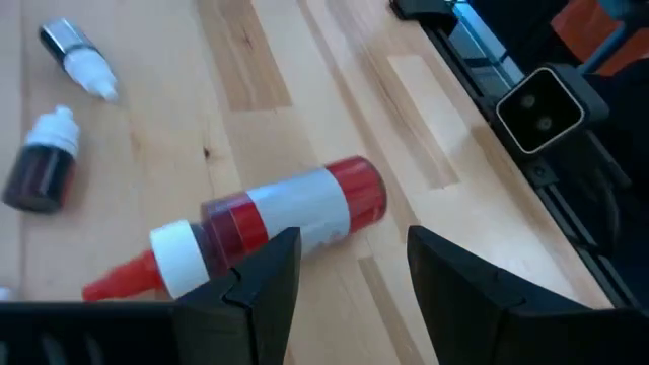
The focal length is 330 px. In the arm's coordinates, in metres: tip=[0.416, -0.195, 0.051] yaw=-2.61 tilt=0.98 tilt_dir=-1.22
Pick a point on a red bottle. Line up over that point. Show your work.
Red bottle: pixel (305, 207)
Spot straight below the gripper: (320, 289)
Error right in the image: about -0.015 m
Error up in the image: about 0.023 m
Image right, in the arm's axes = (cos(yaw), sin(yaw)) = (cos(-2.61), sin(-2.61)) = (-0.862, -0.507)
Image up, in the arm's axes = (-sin(yaw), cos(yaw)) = (0.507, -0.862)
Move = error right * image right + error up * image up = -0.015 * (-0.862, -0.507) + 0.023 * (0.507, -0.862) = (0.025, -0.012) m
Target = tip + move = (0.416, -0.195) + (0.025, -0.012) = (0.441, -0.207) m
Distance to move = sqrt(0.025^2 + (-0.012)^2) = 0.028 m
Already lined up (within 0.02 m)? 0.028 >= 0.02, so no
